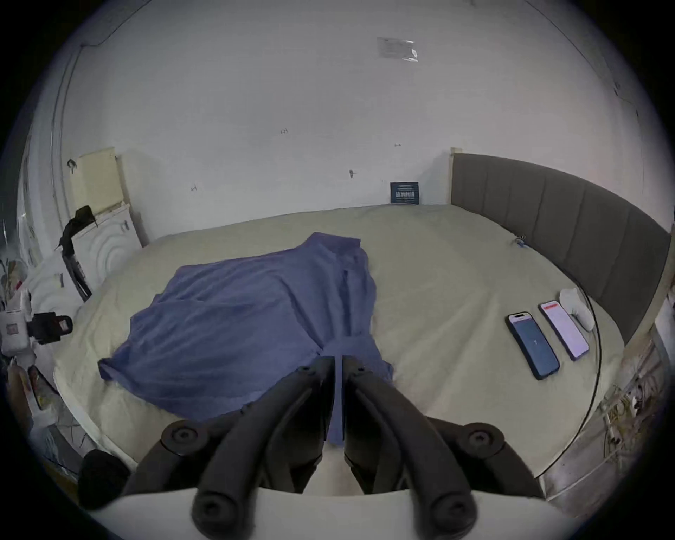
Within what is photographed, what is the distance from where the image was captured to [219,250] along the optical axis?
0.707 m

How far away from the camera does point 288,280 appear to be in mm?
451

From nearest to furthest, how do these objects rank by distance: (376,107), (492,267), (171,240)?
(492,267)
(376,107)
(171,240)

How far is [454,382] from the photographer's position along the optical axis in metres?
0.225

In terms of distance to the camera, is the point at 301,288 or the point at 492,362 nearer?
the point at 492,362

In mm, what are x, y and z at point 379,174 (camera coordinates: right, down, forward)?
(235, -539, 1029)

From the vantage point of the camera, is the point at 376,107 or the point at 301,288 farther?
the point at 376,107

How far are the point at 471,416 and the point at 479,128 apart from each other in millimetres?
1472

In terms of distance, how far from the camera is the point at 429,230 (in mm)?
660

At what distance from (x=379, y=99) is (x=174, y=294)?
1251 millimetres

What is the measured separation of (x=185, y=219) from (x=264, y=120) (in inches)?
32.51

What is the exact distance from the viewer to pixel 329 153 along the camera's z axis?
3.141 feet

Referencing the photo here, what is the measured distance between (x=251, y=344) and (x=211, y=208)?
111.3cm

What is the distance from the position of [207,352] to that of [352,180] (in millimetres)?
1041

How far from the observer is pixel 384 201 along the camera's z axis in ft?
3.635

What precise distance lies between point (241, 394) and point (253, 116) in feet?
3.948

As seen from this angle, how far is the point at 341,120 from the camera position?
2.834 ft

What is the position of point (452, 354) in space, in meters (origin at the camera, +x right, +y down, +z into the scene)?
(0.181, 0.132, 0.265)

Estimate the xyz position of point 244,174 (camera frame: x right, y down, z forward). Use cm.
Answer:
(-53.3, -54.6, 97.5)

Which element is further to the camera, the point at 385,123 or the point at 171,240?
the point at 171,240

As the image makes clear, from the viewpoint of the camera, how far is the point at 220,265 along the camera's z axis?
1.811ft

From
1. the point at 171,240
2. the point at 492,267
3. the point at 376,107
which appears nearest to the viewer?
the point at 492,267

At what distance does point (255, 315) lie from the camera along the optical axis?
367 millimetres
